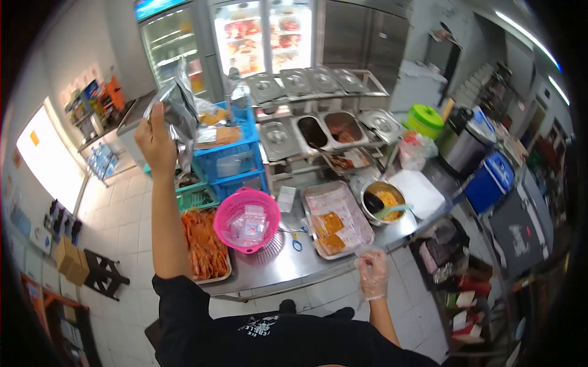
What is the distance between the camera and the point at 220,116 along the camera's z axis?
610 millimetres

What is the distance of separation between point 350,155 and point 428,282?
4.627 feet

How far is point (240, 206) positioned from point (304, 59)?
6.721 ft

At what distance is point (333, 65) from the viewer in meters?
1.806

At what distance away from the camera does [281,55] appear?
1.775m

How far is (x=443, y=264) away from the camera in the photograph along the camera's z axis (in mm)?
1119

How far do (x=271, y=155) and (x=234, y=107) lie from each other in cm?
22.2

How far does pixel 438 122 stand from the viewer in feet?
2.534

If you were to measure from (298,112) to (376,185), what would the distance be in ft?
1.404

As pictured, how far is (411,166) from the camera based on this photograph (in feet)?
2.836

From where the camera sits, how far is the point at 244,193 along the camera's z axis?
649mm

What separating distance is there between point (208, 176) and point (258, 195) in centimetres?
19.1

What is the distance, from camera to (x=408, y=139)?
795 millimetres

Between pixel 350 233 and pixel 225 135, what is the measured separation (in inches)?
22.10

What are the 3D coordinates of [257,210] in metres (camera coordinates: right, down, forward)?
(-0.134, 0.106, 0.711)

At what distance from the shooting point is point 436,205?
2.306 ft

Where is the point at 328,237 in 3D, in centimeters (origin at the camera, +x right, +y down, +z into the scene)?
(13.3, 19.9, 65.5)

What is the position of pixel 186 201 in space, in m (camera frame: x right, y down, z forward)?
(-0.479, 0.084, 0.761)
